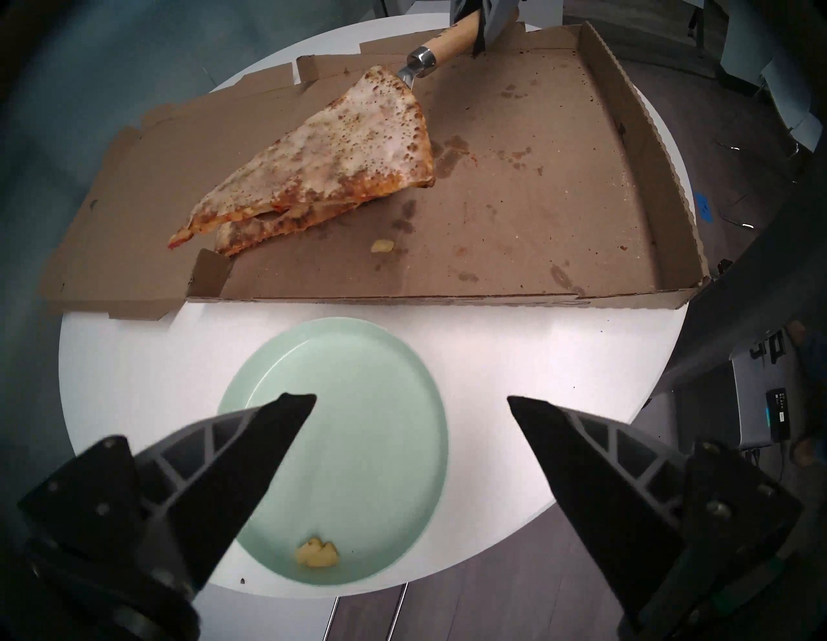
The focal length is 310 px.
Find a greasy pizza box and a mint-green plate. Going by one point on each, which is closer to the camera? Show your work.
Greasy pizza box: at (555, 203), depth ≈ 26.9 cm
Mint-green plate: at (360, 477), depth ≈ 21.2 cm
Comparison: 21.2 < 26.9
Answer: mint-green plate
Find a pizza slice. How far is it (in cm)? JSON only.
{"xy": [360, 150], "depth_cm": 18.6}
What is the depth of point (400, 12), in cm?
148.9
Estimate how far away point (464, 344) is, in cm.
23.8
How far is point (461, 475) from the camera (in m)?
0.20
